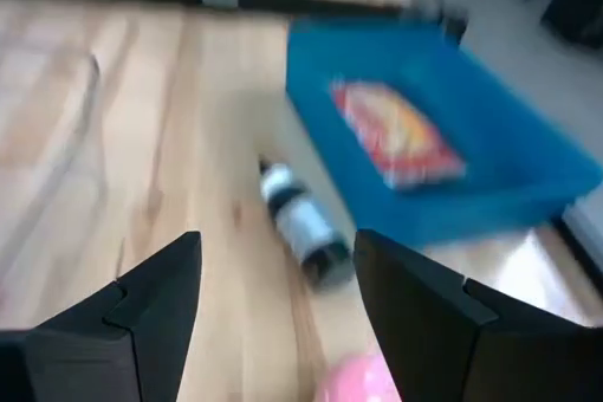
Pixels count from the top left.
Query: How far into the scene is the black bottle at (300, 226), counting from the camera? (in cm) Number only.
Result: 26.8
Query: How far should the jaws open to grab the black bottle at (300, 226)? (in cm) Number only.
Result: 3.4
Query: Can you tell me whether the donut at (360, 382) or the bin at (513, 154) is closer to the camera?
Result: donut
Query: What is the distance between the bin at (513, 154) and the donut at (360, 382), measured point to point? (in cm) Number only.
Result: 27.4
